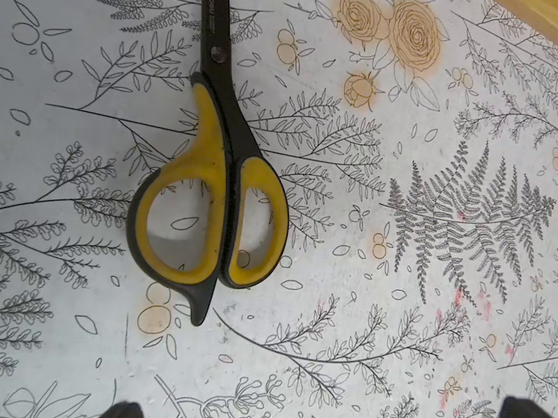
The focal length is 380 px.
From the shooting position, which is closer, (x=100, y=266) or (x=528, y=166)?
(x=100, y=266)

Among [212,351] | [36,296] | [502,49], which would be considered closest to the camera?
[36,296]

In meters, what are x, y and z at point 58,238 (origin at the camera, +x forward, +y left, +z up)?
(0.153, 0.081, -0.010)

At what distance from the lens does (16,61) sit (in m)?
0.148

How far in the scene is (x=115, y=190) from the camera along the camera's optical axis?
16.0 cm

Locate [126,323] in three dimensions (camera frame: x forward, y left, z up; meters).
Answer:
(0.161, 0.059, -0.042)

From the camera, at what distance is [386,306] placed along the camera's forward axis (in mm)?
208

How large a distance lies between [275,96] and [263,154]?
28mm

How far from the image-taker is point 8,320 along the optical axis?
0.481 ft

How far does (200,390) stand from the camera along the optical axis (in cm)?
17.1

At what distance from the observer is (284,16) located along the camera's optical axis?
189 millimetres

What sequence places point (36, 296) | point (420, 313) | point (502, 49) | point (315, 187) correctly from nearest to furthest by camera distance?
point (36, 296)
point (315, 187)
point (420, 313)
point (502, 49)

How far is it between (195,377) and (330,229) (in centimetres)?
8.9

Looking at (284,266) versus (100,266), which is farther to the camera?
(284,266)

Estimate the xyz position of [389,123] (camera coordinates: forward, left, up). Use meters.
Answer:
(0.212, -0.064, 0.046)

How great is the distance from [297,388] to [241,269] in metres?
0.065

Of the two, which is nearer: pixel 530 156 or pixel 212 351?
pixel 212 351

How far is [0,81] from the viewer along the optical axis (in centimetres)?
14.7

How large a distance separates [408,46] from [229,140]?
126 millimetres

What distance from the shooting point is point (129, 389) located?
0.160 metres

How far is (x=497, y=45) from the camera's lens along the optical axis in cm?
25.1

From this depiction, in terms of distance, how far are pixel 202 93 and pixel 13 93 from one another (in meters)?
0.066

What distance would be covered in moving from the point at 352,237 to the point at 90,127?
0.421 feet
